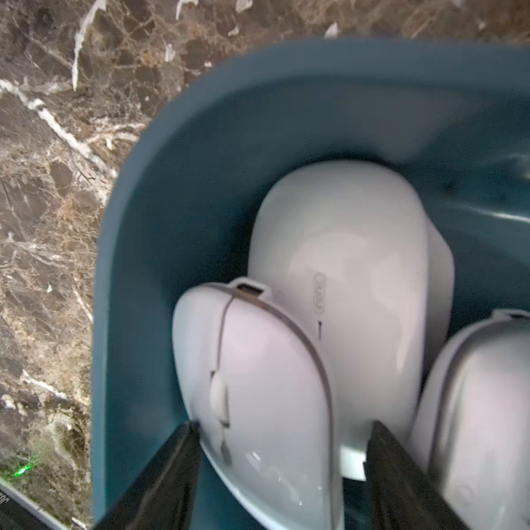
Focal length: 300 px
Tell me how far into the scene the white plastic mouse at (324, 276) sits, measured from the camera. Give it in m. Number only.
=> 0.09
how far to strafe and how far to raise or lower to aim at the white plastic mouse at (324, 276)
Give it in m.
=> right 0.01, up 0.05
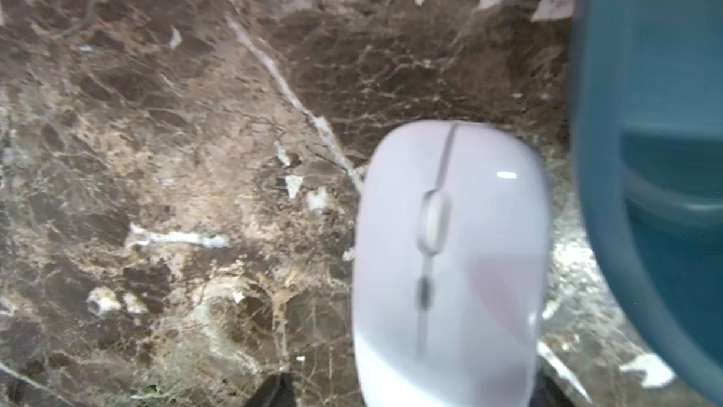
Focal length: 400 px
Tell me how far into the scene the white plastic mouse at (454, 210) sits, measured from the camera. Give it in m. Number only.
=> 0.09
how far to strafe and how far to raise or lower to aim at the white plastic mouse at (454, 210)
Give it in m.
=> right 0.01, up 0.04
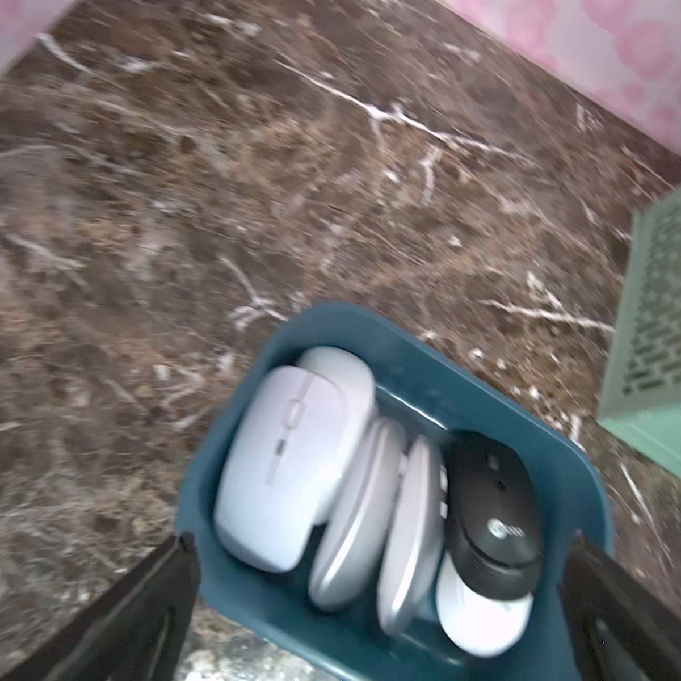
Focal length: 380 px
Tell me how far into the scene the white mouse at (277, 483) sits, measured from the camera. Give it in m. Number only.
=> 0.20
